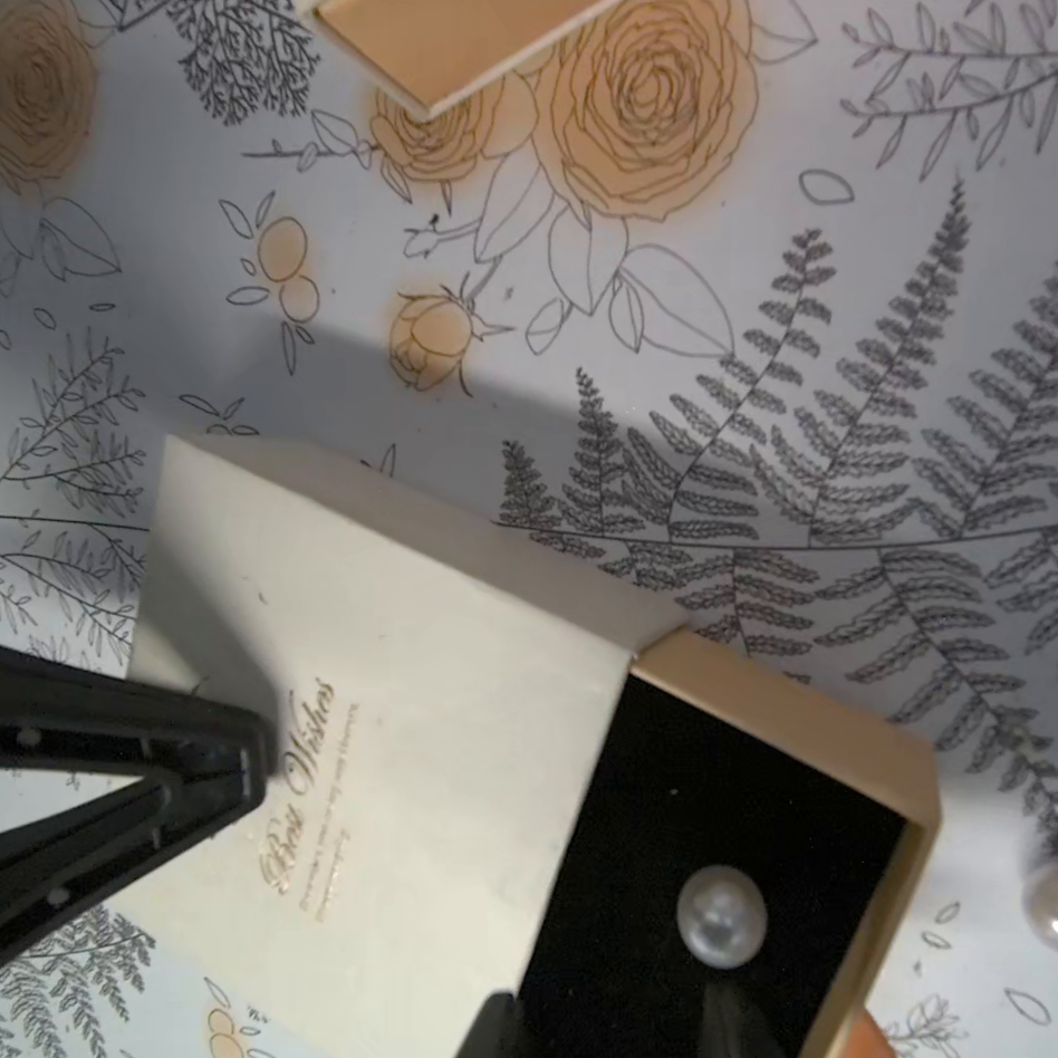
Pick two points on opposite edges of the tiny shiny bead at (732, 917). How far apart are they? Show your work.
Physical size: about 1.3 cm
Edges: (677, 917), (767, 917)
Size in the image = 767 - 677 = 90 px
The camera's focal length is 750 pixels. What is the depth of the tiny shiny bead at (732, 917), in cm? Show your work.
Distance = focal length * physical size / size in the image = 750 * 1.3 / 90 = 10.8 cm
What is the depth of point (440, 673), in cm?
11.8
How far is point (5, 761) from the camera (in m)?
0.105
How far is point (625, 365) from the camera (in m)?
0.137
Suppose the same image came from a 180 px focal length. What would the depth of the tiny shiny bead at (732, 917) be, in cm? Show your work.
Distance = focal length * physical size / size in the image = 180 * 1.3 / 90 = 2.6 cm
